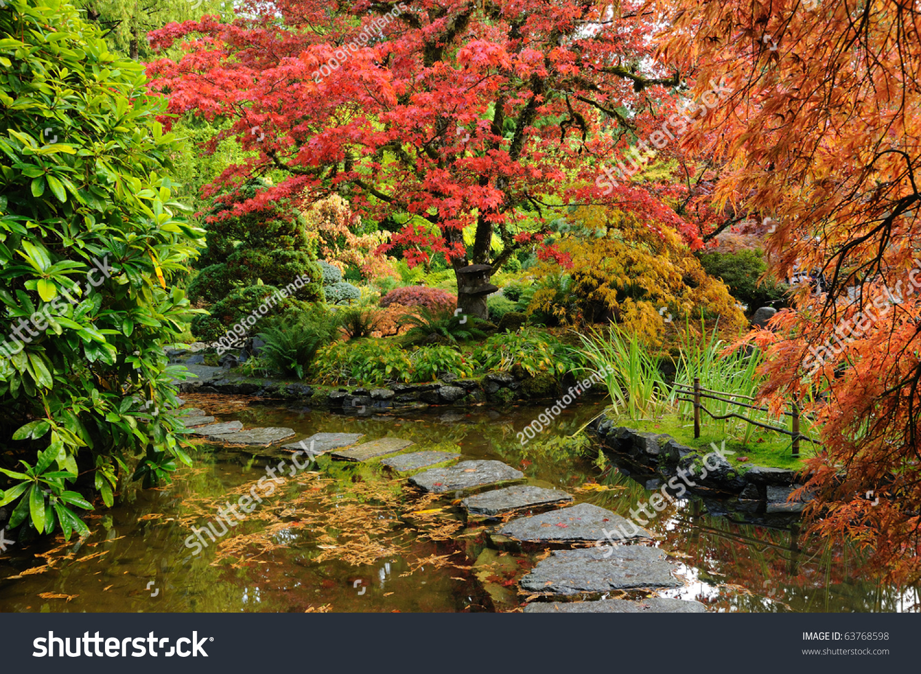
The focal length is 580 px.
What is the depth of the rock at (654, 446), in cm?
438.7
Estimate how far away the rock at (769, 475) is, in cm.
355.3
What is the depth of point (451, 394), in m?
7.16
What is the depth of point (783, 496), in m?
3.50
